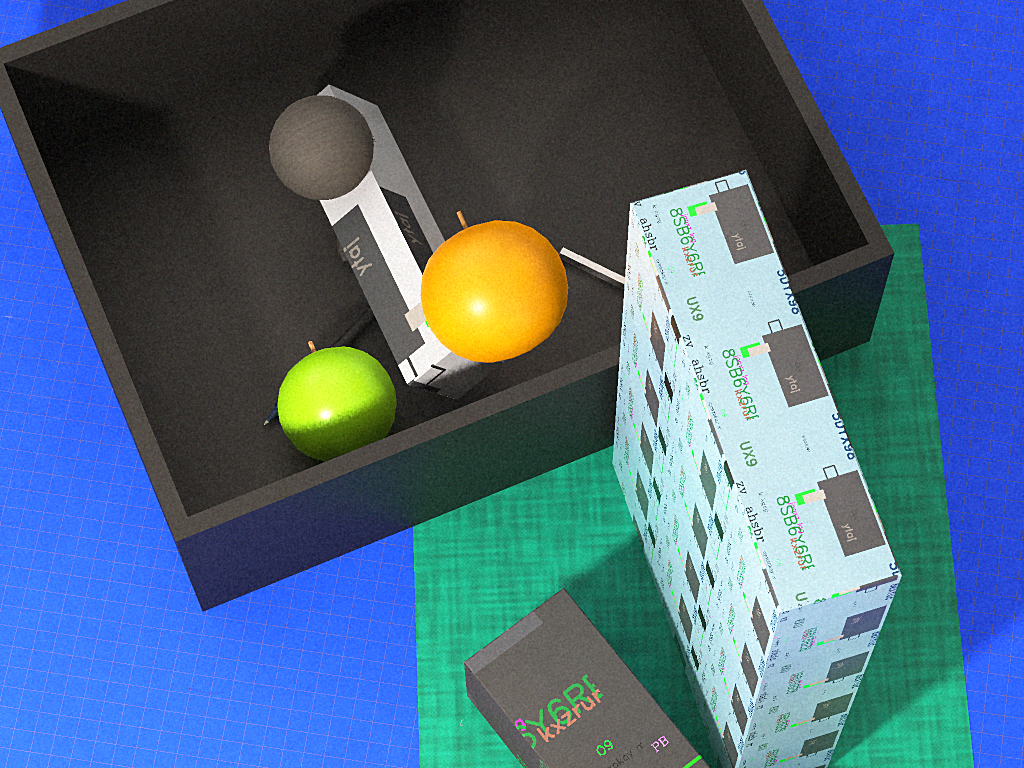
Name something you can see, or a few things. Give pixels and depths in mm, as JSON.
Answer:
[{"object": "ball", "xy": [321, 147], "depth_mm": 1510}]

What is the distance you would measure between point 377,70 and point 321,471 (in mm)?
313

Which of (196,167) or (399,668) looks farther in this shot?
(196,167)

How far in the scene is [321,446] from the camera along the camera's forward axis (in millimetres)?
1516

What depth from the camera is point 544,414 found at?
1475mm

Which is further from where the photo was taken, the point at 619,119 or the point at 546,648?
the point at 619,119

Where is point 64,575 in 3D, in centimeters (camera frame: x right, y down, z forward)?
(-24.4, 10.4, 154.0)

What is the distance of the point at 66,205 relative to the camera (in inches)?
63.73

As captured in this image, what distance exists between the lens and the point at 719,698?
1421mm

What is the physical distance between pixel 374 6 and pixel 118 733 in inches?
17.38

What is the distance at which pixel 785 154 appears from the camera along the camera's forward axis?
1566 mm

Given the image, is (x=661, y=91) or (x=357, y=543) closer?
(x=357, y=543)

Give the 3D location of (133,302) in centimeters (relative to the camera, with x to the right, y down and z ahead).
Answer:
(-21.3, -4.6, 159.6)

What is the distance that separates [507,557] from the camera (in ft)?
5.057

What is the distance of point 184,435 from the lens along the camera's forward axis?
5.138ft

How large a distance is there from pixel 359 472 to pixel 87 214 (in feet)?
0.920

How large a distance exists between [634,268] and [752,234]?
0.070 m

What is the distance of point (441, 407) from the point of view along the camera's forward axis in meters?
1.571
